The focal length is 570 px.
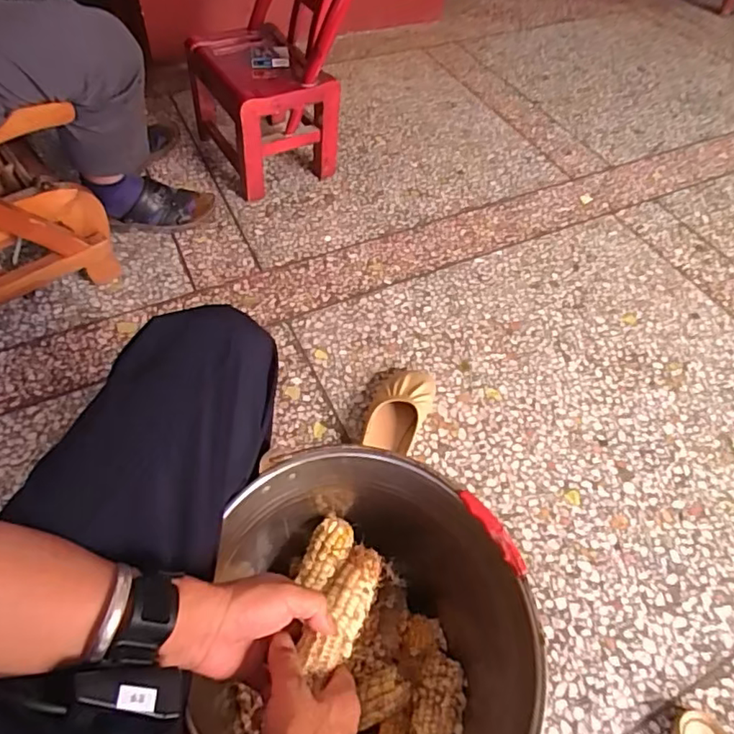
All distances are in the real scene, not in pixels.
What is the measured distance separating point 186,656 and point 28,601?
0.12 metres

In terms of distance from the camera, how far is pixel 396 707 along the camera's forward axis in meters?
0.67

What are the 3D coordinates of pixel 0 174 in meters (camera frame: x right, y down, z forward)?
(-0.706, -0.373, 1.028)

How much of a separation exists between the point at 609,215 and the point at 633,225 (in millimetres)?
60

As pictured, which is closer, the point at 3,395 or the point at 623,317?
the point at 3,395

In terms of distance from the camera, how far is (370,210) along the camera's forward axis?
4.315ft

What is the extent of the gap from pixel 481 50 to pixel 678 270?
1012 mm

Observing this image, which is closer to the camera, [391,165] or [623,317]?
[623,317]

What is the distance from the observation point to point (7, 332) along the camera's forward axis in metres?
1.03

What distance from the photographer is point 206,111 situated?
4.369ft

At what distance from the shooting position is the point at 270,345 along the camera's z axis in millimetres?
580

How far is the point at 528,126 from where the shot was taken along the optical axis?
5.099ft

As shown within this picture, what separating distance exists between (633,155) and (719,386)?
0.73 m

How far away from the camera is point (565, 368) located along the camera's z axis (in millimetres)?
1105

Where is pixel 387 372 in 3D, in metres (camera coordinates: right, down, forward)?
(0.036, 0.002, 1.062)

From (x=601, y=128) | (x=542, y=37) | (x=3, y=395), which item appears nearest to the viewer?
(x=3, y=395)

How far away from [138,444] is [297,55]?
1.07 metres

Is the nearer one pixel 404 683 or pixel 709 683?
pixel 404 683

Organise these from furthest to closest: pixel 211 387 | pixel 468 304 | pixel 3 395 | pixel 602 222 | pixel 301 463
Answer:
pixel 602 222, pixel 468 304, pixel 3 395, pixel 301 463, pixel 211 387

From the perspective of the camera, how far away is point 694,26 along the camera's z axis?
195.5 cm

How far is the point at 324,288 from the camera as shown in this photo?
117.4 centimetres

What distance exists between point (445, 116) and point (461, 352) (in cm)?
80.3

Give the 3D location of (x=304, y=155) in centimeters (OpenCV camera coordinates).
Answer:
(-16.1, -55.1, 140.1)
